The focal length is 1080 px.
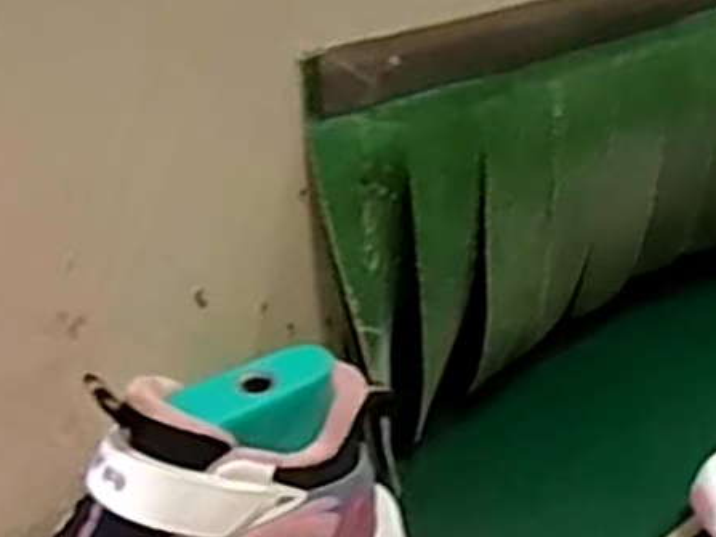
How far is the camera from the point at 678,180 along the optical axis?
0.683 metres

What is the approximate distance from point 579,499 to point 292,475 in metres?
0.233

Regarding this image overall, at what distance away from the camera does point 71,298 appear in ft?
1.517

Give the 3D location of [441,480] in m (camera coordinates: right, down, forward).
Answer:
(0.048, 0.120, 0.613)

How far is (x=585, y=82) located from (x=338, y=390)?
22.7cm

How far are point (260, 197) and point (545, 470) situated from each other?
0.255 m

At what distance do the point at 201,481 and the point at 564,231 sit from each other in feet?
0.915

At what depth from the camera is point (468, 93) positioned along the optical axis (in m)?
0.537

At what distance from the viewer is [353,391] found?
0.486 metres

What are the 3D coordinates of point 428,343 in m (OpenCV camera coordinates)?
(0.039, 0.041, 0.587)

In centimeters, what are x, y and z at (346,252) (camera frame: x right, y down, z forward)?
(-0.3, -0.7, 52.5)

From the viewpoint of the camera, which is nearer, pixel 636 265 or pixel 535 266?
pixel 535 266

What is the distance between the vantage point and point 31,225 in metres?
0.450

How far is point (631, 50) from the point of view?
600 millimetres

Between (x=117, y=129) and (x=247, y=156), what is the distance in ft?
0.199

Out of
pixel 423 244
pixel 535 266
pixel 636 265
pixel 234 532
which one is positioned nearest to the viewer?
pixel 234 532

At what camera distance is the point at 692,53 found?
634 millimetres

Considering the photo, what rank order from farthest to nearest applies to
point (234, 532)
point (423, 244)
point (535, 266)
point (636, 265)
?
point (636, 265), point (535, 266), point (423, 244), point (234, 532)

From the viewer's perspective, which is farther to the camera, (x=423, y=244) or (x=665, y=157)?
(x=665, y=157)

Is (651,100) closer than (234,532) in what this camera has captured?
No

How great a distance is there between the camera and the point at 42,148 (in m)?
0.451

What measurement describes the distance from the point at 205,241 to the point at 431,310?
134 millimetres

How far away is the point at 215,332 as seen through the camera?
0.512m
